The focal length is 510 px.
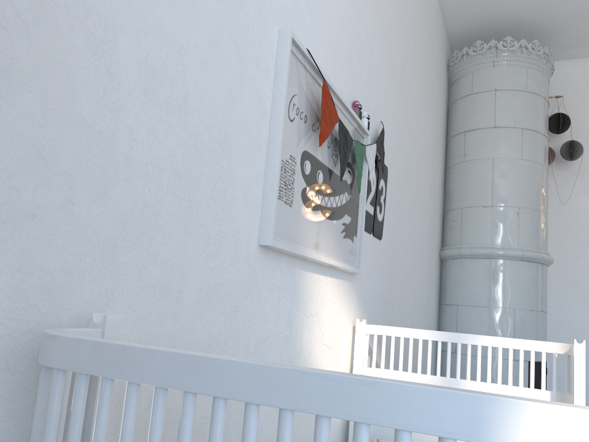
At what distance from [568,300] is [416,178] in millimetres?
1817

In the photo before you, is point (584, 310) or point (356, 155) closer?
point (356, 155)

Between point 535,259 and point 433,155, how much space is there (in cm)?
94

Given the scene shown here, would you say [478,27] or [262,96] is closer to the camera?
[262,96]

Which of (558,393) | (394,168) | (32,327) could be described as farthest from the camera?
(394,168)

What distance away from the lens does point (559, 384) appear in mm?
3641

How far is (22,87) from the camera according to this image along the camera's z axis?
1.85 ft

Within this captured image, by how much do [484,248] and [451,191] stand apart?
52 cm

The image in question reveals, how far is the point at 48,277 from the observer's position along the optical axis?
598 mm

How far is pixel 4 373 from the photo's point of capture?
1.80ft

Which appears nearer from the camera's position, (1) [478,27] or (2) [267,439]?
(2) [267,439]

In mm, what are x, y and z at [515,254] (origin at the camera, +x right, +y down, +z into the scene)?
(1413, 189, 3268)

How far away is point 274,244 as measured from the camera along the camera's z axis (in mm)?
1089

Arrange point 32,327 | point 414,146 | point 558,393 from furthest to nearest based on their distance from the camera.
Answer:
point 414,146, point 558,393, point 32,327

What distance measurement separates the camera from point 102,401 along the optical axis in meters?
0.47

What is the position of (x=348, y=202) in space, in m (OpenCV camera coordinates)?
(0.17, -0.07, 1.58)

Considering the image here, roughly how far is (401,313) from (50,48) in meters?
2.12

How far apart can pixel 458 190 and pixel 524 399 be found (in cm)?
340

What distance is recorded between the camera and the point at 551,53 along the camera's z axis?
11.9ft

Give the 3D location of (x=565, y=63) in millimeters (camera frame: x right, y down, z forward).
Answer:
(2126, -1270, 3998)

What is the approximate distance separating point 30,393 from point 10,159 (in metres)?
0.26

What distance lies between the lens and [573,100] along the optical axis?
3.93 m

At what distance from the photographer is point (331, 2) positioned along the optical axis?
1475 millimetres
